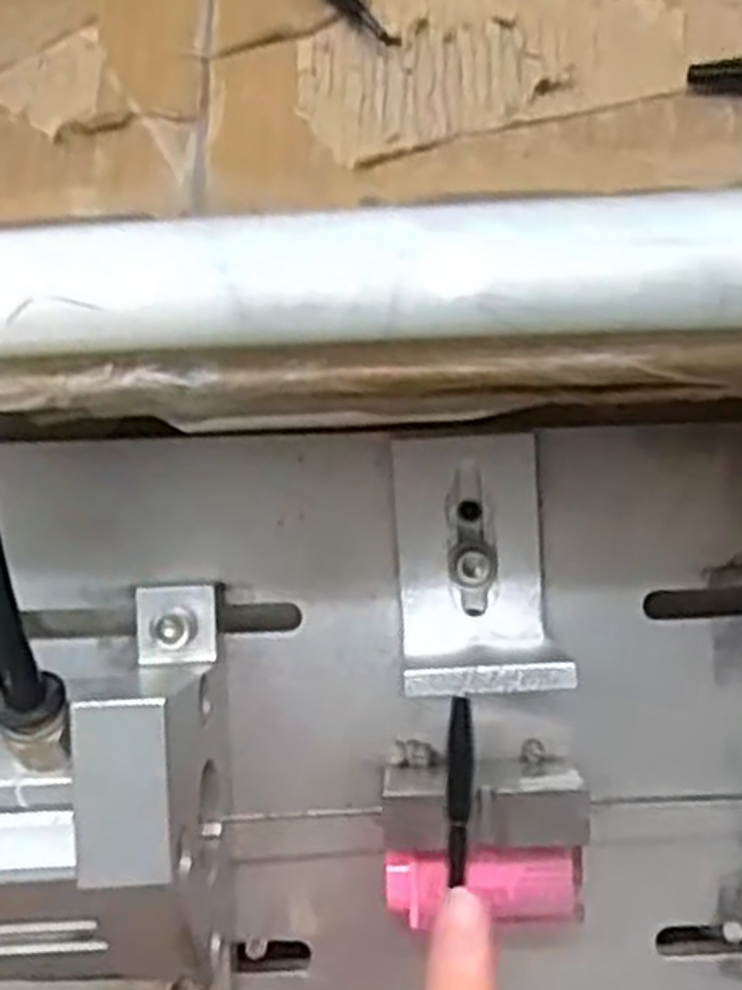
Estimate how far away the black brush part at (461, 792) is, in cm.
22.0
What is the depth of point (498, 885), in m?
0.257
